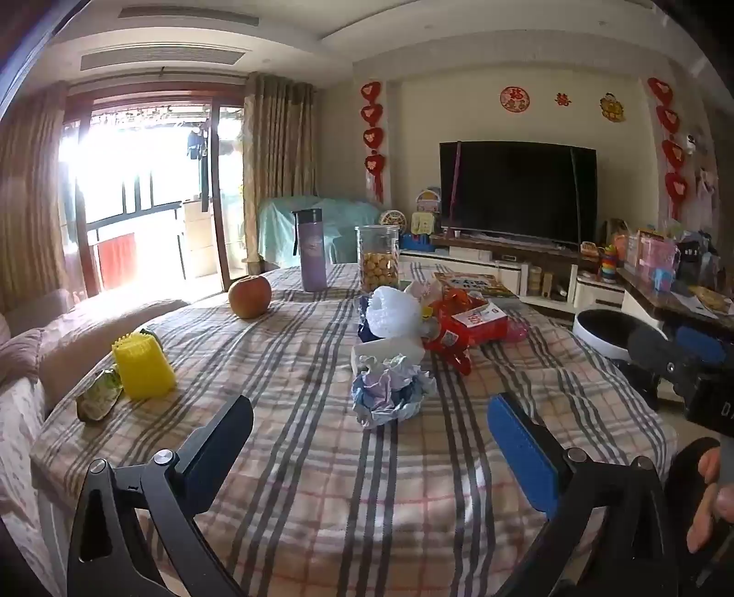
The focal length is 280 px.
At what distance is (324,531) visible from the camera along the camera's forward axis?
0.154 meters

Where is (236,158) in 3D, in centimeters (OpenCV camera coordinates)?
(-133.3, -155.4, 225.9)

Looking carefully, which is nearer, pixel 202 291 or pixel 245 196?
pixel 245 196

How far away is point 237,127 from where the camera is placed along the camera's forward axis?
7.887ft

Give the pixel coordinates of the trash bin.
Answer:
(601,333)

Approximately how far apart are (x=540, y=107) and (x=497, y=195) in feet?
2.937

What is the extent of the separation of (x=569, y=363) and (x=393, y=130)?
8.488 feet

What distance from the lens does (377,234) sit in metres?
0.612

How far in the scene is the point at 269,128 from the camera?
2174 mm

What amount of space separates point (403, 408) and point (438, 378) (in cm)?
9.7

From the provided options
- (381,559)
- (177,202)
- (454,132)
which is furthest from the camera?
(177,202)

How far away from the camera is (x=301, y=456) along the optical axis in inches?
8.72

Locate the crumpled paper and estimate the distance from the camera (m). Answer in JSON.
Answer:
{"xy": [390, 395], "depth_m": 0.258}

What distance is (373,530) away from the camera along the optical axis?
0.155 metres

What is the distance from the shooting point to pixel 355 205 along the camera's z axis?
2371 millimetres

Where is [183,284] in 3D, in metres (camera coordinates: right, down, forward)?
(-2.501, -0.413, 3.143)

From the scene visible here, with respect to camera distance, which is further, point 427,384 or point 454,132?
point 454,132

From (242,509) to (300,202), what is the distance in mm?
2645

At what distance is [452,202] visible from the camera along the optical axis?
1.945 metres
